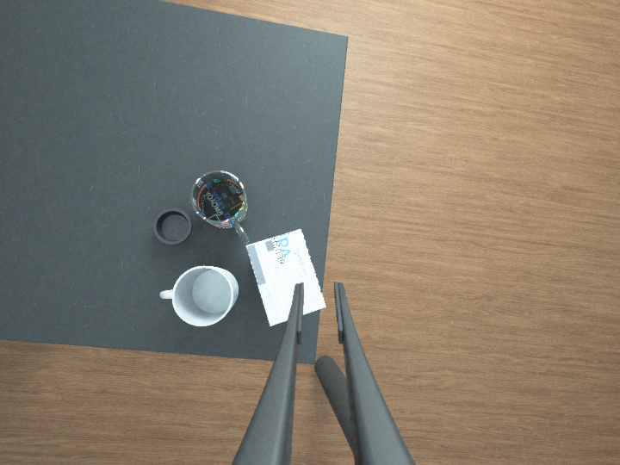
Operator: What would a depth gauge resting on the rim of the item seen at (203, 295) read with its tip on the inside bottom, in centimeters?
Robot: Approximately 10.3 centimeters
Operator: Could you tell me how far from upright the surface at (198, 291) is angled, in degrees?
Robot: Approximately 90°
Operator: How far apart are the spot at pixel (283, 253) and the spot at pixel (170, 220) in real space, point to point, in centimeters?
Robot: Approximately 26.1 centimeters
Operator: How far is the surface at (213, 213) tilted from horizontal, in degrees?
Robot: Approximately 0°
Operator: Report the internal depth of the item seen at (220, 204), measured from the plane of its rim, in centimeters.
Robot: Approximately 7.5 centimeters
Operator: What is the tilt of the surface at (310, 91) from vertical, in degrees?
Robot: Approximately 90°
